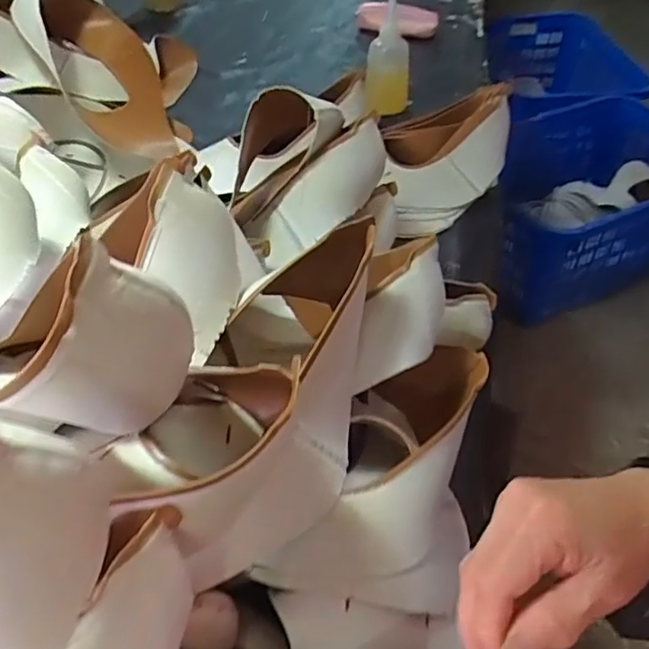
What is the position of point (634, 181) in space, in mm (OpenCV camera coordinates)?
(739, -340, 1448)

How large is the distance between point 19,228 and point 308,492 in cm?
25.9

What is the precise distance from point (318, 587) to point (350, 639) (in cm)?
3.5

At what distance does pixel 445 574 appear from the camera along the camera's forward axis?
0.398m

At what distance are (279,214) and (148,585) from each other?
0.347 metres

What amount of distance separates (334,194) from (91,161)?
1.056ft

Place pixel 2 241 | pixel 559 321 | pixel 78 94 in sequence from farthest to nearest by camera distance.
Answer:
pixel 559 321
pixel 78 94
pixel 2 241

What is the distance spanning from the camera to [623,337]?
4.574 ft

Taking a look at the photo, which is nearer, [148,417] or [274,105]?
[148,417]

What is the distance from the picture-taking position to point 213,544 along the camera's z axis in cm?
32.2

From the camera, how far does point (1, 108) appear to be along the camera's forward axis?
0.586 metres

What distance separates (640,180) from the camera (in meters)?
1.448

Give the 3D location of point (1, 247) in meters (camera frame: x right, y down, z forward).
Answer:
(-0.213, -0.050, 0.400)

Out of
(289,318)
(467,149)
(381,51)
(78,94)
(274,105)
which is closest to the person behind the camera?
(289,318)

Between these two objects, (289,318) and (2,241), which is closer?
(2,241)

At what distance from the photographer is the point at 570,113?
1.404 m

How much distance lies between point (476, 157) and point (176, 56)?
439 mm

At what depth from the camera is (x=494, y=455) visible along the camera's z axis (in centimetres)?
131.1

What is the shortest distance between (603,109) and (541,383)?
660 millimetres

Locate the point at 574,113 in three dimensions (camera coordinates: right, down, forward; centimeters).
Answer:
(58.3, -49.3, 141.7)

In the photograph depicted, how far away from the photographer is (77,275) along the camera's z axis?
245 mm

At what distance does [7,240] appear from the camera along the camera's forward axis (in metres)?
0.402

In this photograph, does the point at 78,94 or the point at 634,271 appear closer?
the point at 78,94
